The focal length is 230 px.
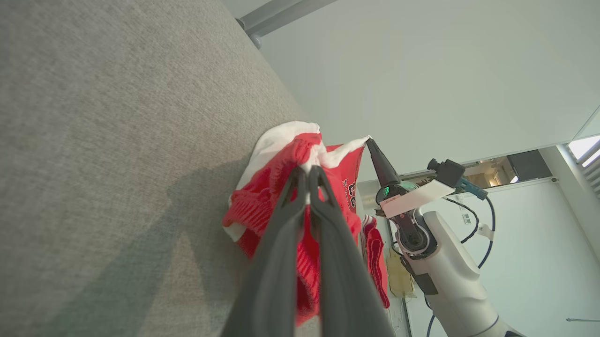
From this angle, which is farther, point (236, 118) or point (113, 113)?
point (236, 118)

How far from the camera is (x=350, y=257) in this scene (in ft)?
0.20

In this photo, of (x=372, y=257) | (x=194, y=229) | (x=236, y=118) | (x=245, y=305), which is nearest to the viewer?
(x=245, y=305)

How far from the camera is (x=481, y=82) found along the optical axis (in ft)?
2.23

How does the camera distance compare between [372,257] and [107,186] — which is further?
[372,257]

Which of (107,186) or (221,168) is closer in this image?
(107,186)

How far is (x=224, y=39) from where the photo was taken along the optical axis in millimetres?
204

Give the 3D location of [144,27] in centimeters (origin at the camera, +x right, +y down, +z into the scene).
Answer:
(-9.0, -7.7, 12.9)

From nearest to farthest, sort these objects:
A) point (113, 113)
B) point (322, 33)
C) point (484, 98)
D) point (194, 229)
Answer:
point (113, 113), point (194, 229), point (322, 33), point (484, 98)

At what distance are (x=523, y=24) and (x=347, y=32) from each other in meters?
0.43

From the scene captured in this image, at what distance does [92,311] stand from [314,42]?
638 mm

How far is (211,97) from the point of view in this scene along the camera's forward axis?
16.8 centimetres

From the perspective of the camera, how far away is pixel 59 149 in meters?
0.08

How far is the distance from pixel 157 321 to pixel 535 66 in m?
0.98

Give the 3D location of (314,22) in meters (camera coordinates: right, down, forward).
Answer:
(0.037, -0.337, 0.551)

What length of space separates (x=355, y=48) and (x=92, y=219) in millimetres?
641

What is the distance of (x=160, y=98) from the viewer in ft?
0.42

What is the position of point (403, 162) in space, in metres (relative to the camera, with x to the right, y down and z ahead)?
(0.482, 0.009, 1.056)

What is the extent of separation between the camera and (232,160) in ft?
0.56

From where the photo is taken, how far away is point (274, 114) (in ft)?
0.85

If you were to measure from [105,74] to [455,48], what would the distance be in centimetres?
74.5

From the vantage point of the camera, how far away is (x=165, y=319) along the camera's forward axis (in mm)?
104

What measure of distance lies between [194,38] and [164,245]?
14.4 cm
